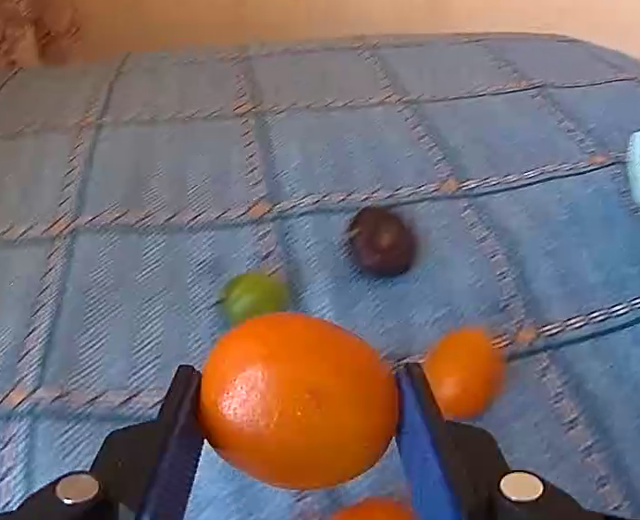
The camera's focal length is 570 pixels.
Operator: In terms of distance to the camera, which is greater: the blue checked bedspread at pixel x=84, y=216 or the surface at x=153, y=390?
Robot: blue checked bedspread at pixel x=84, y=216
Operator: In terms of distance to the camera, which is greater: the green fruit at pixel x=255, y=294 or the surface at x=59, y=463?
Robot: green fruit at pixel x=255, y=294
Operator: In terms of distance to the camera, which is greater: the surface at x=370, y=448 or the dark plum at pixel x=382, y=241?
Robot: dark plum at pixel x=382, y=241
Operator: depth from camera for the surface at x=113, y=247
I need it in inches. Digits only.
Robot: 12.6
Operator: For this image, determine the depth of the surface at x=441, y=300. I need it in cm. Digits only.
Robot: 29.9
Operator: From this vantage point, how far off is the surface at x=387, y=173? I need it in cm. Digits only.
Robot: 38.3
